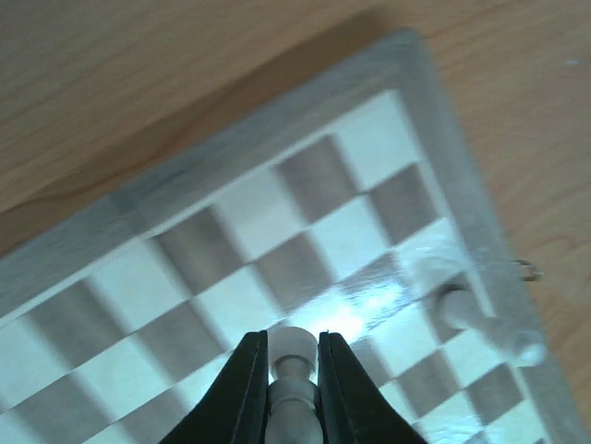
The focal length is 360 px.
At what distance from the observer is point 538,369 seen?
0.200 m

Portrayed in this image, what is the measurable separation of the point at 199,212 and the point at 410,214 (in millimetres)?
96

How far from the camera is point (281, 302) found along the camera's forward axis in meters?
0.163

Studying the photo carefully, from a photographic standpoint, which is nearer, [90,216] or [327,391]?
[327,391]

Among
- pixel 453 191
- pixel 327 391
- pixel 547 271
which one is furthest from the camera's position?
pixel 547 271

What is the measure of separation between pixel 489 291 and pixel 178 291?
6.05 inches

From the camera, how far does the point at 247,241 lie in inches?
6.13

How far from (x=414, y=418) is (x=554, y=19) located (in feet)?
0.739

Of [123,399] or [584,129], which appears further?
[584,129]

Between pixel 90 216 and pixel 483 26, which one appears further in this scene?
pixel 483 26

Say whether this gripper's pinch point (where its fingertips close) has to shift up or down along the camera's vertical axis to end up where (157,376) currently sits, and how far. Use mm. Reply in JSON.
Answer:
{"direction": "down", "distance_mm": 33}

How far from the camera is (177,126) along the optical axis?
166mm

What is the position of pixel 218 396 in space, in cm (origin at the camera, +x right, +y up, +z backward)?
(-1.2, -2.9, -6.1)

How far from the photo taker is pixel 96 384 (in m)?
0.154

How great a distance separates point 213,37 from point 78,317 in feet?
0.442

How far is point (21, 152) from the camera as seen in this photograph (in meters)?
0.156

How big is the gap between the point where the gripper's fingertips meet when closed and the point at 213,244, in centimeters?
7.2

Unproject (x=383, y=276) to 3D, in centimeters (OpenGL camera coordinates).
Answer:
(4.4, -2.5, -17.2)

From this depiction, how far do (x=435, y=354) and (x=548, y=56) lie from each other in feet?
0.564

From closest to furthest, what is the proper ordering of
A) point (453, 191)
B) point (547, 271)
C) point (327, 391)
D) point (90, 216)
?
1. point (327, 391)
2. point (90, 216)
3. point (453, 191)
4. point (547, 271)

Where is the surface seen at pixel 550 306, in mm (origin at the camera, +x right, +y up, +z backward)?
(163, -52, -226)

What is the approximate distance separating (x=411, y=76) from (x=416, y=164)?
3.8 centimetres

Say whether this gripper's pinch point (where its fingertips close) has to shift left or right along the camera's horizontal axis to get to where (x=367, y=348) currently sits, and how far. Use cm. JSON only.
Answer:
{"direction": "right", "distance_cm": 3.6}

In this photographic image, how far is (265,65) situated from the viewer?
16.9 cm

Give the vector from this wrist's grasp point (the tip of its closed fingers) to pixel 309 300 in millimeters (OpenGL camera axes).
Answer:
(7, -1, -71)

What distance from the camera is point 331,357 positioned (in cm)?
7.5

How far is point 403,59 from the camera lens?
0.509ft
